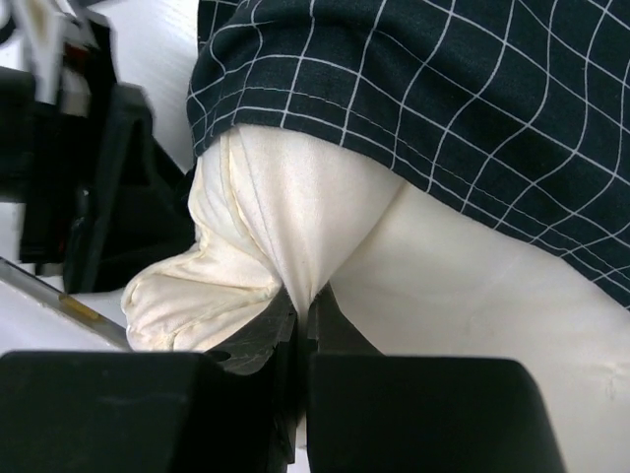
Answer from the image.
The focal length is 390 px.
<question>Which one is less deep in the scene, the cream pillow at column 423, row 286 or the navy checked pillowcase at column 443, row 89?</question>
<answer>navy checked pillowcase</answer>
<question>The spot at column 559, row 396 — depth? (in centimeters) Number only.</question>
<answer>27.1</answer>
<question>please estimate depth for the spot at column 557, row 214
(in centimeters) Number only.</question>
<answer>21.2</answer>
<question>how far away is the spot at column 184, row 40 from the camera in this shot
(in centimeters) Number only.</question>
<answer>25.7</answer>
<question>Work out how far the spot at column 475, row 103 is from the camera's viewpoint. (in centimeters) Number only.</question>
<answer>18.1</answer>
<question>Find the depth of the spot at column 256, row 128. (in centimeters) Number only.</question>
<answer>15.0</answer>
